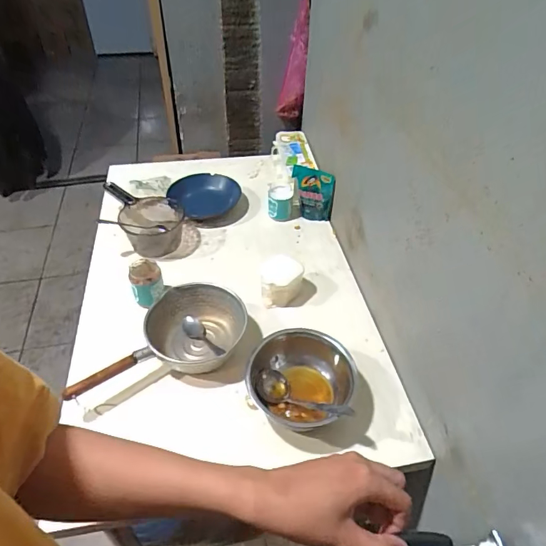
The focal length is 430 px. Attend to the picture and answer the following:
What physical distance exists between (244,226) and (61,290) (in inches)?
47.96

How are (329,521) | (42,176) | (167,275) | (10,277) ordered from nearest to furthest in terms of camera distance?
(329,521)
(167,275)
(10,277)
(42,176)

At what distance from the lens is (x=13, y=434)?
0.342 m

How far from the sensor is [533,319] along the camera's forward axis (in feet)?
1.558

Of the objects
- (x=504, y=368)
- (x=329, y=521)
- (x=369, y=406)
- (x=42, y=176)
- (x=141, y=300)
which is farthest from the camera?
(x=42, y=176)

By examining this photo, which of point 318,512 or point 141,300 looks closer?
point 318,512

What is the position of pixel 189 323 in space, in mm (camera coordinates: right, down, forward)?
(-170, 102, 882)

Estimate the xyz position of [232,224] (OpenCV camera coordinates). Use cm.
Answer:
(-10.5, -12.7, 112.6)

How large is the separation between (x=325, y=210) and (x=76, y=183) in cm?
189.0

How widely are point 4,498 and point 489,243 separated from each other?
51.1 cm

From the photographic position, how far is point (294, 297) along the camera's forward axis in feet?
3.145

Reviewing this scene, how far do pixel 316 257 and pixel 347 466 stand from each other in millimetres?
721

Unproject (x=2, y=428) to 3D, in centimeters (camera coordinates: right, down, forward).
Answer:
(-20.4, 11.7, 33.3)

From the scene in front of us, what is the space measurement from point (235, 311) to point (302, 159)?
1.760 feet

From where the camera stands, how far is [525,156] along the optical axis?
17.09 inches

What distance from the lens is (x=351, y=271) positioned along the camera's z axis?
3.338 feet

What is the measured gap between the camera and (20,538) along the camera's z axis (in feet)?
0.925

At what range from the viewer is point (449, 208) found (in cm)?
57.3

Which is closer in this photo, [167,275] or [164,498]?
[164,498]

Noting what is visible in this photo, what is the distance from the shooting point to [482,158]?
0.493 meters

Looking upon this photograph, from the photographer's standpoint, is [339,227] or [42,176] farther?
[42,176]

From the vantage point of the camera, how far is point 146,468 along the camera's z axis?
367 millimetres

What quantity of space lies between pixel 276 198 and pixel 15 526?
91.6 cm
